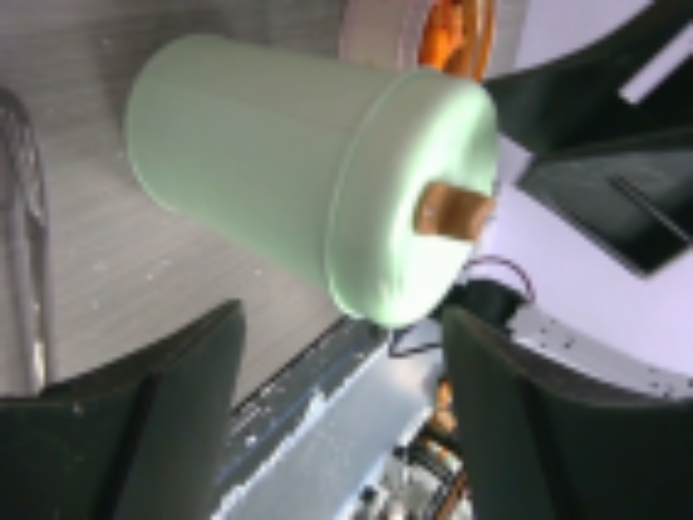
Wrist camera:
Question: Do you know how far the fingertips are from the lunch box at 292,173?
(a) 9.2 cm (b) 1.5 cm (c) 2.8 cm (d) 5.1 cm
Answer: d

